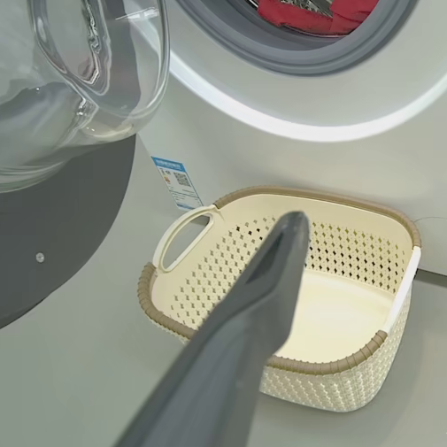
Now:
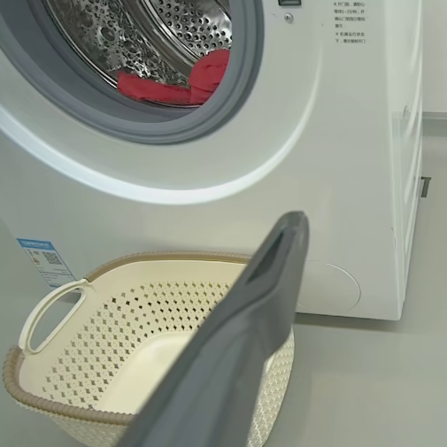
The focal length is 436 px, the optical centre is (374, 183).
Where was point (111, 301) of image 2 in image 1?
[235, 229]
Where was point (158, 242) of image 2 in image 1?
[284, 177]
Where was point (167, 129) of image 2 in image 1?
[309, 58]
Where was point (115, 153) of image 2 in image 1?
[252, 80]
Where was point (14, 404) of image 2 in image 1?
[142, 313]
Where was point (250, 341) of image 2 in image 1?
on the gripper
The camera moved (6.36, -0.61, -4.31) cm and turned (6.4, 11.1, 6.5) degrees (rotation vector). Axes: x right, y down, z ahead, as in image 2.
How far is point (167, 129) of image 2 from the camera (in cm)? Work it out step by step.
In image 1: (309, 58)
Lens distortion: small
Without the rotation = (309, 58) rotated by (-6.4, -11.1, -6.5) degrees = (210, 117)
Parallax in x = 210 − 167 = 43 px
Pixels from centre = 210 − 374 = -164 px
Depth = (focal length × move right − pixels from centre × move ahead) / parallax = (436 × 6.36 − (-164) × (-4.31)) / 43 = (2772.96 − 706.84) / 43 = 2066.12 / 43 = 48.0 cm
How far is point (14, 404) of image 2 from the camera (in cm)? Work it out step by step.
In image 1: (142, 313)
Lens distortion: too large to triangulate
Depth by eye ≈ 52.4 cm
